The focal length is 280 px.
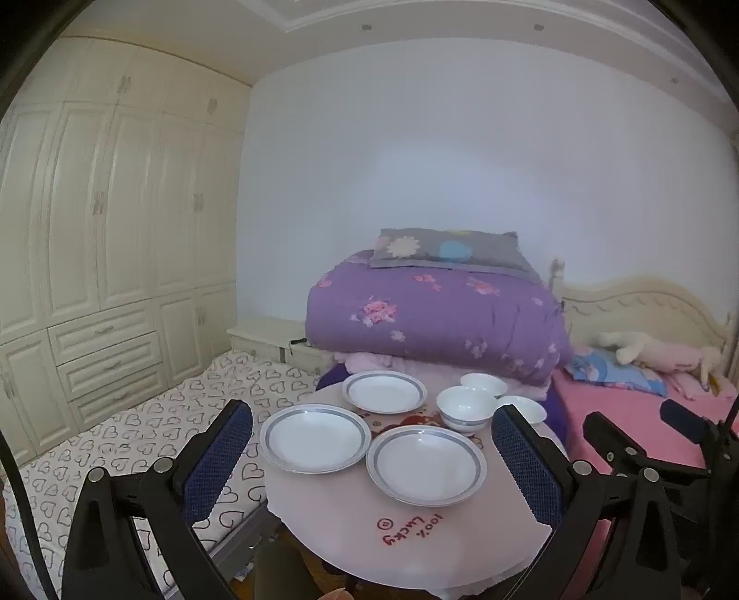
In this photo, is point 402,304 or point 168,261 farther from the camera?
point 168,261

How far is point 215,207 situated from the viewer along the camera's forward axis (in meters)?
1.878

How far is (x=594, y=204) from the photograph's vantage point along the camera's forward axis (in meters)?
1.135

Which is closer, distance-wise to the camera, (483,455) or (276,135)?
(483,455)

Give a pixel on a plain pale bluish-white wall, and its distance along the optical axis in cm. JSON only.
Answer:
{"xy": [462, 161], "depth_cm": 140.0}

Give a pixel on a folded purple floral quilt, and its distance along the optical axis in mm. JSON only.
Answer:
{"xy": [429, 314], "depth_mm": 937}

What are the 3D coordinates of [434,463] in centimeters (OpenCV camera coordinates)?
(9.1, 18.5, 34.6)

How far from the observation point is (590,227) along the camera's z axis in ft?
3.853

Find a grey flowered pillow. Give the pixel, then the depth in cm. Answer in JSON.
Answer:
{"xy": [448, 249], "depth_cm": 115.6}

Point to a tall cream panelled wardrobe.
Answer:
[92,221]

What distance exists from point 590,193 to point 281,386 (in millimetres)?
1906

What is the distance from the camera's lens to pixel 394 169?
5.126ft

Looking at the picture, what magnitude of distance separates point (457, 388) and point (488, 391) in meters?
0.072

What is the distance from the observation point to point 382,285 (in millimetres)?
1022

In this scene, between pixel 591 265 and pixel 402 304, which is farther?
pixel 591 265

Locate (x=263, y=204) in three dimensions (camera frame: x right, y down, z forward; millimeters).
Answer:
(-763, -879, 1971)

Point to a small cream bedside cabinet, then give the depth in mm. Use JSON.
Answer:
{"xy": [263, 334], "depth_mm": 1652}

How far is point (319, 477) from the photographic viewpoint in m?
0.329

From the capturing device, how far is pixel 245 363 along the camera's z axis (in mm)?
1455

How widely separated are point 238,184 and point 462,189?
5.628 ft

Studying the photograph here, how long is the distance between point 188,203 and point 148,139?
1.940ft

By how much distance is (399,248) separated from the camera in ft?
3.910
